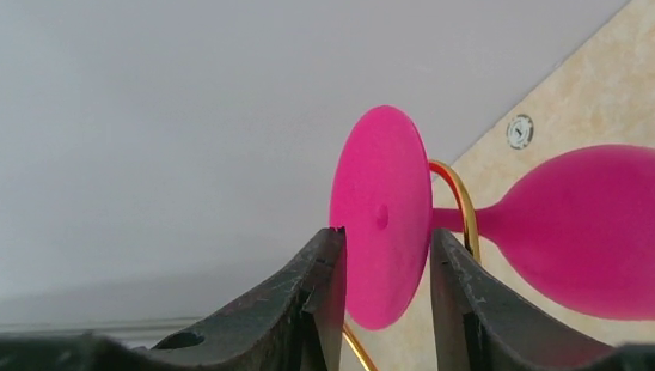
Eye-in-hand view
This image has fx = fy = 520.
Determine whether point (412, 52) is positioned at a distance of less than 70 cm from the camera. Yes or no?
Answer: yes
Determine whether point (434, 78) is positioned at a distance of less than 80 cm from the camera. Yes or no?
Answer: yes
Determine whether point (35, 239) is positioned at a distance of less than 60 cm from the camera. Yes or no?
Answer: no
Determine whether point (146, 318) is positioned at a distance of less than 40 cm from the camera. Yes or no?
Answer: no
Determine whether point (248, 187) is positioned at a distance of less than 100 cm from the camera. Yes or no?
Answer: yes
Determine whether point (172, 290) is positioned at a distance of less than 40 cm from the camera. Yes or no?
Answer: no
